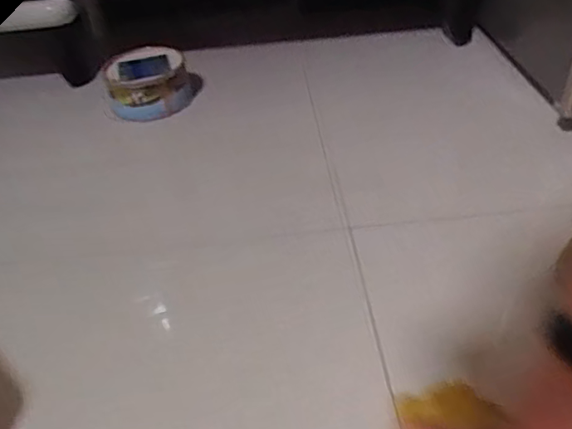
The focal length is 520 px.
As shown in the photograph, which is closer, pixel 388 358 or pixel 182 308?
pixel 388 358

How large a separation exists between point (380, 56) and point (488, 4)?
9.02 inches

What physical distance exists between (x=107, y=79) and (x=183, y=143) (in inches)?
6.46

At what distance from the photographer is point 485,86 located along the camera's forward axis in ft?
3.975

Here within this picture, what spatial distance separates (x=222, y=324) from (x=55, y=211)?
0.614 metres

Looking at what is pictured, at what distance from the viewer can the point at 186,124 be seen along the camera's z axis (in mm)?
911

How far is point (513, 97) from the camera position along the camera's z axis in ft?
4.164

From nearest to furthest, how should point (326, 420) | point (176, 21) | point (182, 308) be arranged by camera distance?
point (326, 420), point (182, 308), point (176, 21)

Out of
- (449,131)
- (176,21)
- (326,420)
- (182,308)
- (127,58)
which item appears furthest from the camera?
(449,131)

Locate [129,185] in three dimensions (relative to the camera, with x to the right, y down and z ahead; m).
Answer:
(-0.294, -0.054, 0.984)

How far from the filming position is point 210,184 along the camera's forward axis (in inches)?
40.98

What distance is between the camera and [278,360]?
1.674 ft

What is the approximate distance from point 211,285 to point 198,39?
779 millimetres

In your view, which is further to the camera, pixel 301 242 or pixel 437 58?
pixel 437 58

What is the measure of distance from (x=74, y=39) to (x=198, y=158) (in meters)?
0.308

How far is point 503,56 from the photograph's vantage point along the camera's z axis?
116.6 cm

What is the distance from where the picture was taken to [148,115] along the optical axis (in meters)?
0.866

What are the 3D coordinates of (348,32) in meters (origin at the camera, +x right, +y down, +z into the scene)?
(0.129, -0.377, 1.090)

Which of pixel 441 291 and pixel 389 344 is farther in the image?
pixel 441 291

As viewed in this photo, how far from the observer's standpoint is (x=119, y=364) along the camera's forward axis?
505mm

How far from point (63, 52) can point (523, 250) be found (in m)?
0.850

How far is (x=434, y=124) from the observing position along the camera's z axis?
1246 millimetres

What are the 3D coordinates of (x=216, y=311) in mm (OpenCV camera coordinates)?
(-75, 104, 560)
